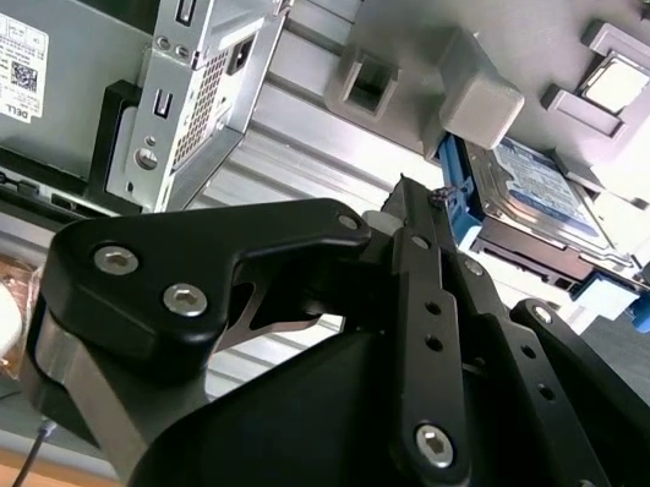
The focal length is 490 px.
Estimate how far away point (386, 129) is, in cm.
36.2
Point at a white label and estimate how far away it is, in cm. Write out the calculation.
Position in the image: (16, 45)
Edge pixels: (18, 22), (18, 119)
Size in the image = 119 − 22 = 97 px
Real size ≈ 4.0 cm
Distance = focal length × real size ÷ size in the image = 490 × 4.0 ÷ 97 = 20.2 cm
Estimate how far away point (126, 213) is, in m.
0.217
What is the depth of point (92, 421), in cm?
7.3
